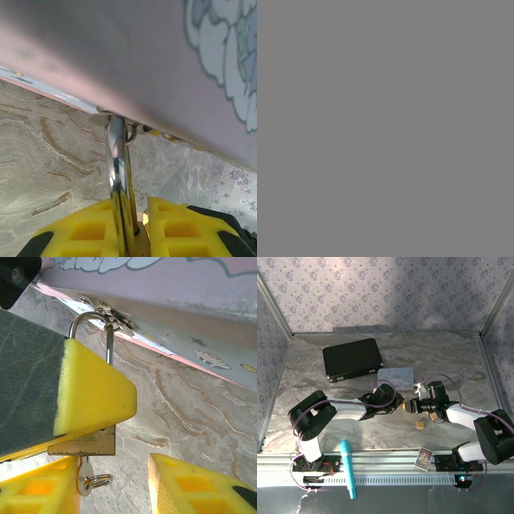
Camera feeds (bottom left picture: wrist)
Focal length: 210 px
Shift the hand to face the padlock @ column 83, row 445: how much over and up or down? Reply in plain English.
1.4 centimetres to the left and 1.2 centimetres up.
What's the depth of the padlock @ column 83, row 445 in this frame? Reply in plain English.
8.8 centimetres or so.
